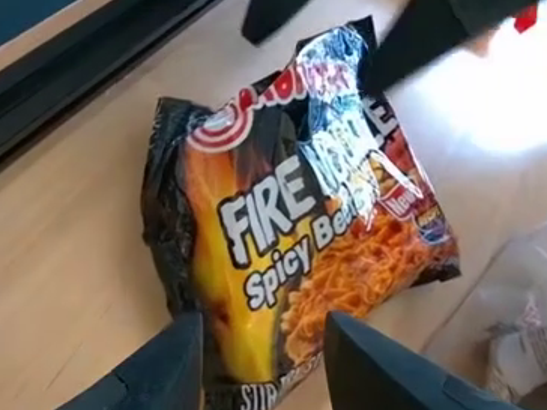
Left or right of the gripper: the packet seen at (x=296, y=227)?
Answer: That's right.
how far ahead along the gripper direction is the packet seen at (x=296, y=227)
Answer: That'd be 2.1 inches.
